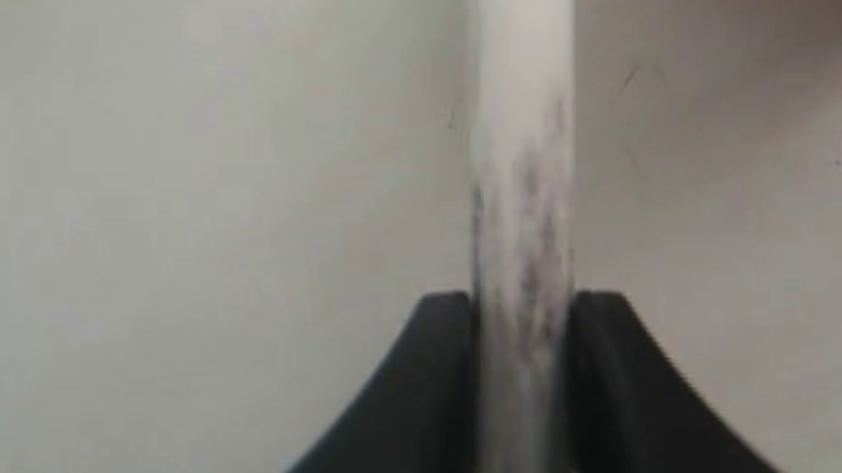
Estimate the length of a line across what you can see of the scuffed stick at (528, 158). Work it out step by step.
True size ≈ 1.2 cm
Endpoints: (470, 158), (574, 158)
Size in pixels = 574 − 470 = 104 px
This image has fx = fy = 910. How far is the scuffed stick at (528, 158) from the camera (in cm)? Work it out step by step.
Distance from the camera = focal length × true size / size in pixels = 910 × 1.2 / 104 = 10.5 cm
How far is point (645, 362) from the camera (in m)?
0.10
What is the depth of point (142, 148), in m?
0.42
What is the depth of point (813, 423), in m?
0.26
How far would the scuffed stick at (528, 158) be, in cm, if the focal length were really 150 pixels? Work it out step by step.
Distance from the camera = focal length × true size / size in pixels = 150 × 1.2 / 104 = 1.7 cm
